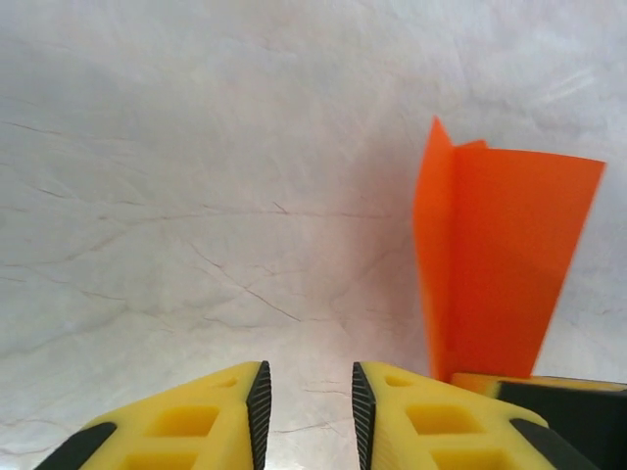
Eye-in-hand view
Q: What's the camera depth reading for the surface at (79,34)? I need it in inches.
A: 5.9 inches
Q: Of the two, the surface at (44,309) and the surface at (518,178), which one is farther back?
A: The surface at (518,178)
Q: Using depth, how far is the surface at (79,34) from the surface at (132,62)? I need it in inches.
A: 0.8 inches
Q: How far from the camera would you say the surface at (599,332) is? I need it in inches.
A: 11.0 inches
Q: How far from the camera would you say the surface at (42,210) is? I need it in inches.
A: 5.5 inches
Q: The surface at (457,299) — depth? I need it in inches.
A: 6.9 inches
